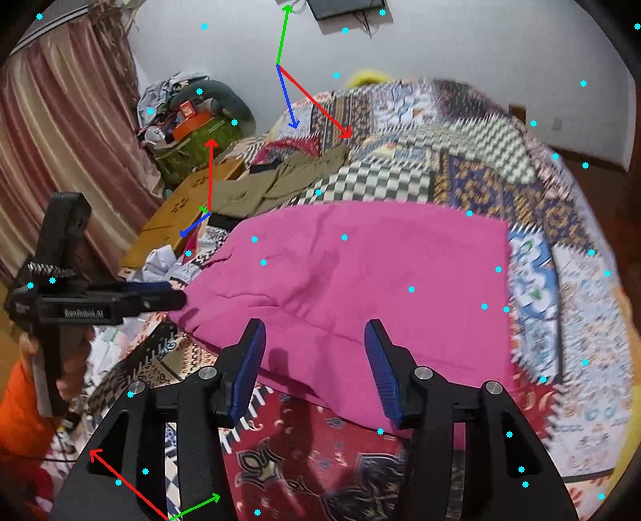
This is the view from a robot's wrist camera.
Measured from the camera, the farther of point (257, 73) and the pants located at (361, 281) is point (257, 73).
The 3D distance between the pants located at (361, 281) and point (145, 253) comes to 0.734m.
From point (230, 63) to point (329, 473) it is 1.971m.
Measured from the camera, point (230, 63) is 1.218m away.
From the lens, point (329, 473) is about 0.098m away.
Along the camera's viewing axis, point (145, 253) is 0.653m out.
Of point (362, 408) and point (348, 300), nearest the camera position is point (362, 408).
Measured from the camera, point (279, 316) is 0.184m away.
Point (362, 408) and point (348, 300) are 0.080m apart.
